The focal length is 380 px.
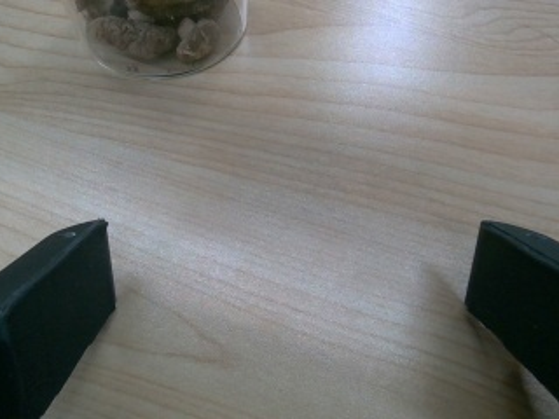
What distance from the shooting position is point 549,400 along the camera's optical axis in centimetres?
9.1

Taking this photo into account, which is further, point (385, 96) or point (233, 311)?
point (385, 96)

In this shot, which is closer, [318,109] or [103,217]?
[103,217]

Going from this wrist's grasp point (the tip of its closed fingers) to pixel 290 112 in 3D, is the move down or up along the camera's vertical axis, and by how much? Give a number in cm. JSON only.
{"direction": "up", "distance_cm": 3.9}

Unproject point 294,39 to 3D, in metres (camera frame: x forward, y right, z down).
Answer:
(0.145, 0.006, -0.065)

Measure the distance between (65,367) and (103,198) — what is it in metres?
0.055

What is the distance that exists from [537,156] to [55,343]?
0.466 ft

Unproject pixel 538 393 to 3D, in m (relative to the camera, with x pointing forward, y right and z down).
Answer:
(0.092, 0.061, 0.043)

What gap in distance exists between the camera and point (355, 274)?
0.337 ft

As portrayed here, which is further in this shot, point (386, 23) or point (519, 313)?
point (386, 23)

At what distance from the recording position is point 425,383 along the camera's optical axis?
9.1 cm

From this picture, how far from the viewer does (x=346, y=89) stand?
0.440 ft

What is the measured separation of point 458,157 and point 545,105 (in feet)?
0.141

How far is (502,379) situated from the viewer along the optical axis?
9.3 cm

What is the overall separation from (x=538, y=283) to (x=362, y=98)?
83 mm

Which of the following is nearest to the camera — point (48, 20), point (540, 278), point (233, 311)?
point (540, 278)

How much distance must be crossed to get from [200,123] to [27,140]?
55 mm

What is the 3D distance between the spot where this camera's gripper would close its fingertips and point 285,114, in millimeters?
41

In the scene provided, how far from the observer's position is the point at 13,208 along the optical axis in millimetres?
105

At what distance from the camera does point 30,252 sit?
0.216 ft

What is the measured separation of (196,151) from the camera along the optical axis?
11.8cm

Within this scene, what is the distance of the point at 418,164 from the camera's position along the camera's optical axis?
12.1 centimetres

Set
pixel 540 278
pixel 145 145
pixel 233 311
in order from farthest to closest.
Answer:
pixel 145 145 → pixel 233 311 → pixel 540 278

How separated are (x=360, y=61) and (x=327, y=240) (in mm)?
74

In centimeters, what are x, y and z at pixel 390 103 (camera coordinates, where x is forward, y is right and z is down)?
(13.2, 3.8, -3.6)

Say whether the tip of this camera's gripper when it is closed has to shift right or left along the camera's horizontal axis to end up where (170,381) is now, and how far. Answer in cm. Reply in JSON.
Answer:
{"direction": "left", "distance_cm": 2.8}

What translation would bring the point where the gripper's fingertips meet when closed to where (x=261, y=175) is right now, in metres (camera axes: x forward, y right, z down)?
(0.003, -0.008, -0.017)
